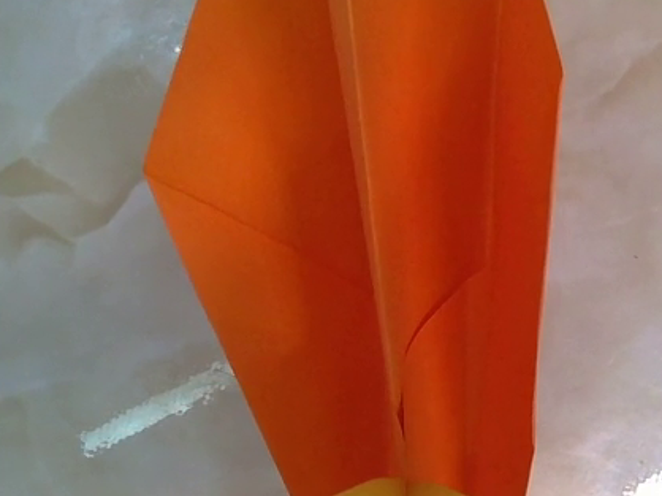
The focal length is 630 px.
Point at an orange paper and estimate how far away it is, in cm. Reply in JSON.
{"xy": [352, 152], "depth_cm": 12.8}
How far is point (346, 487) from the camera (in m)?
0.13
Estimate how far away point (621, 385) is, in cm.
13.1
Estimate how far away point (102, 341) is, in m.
0.13
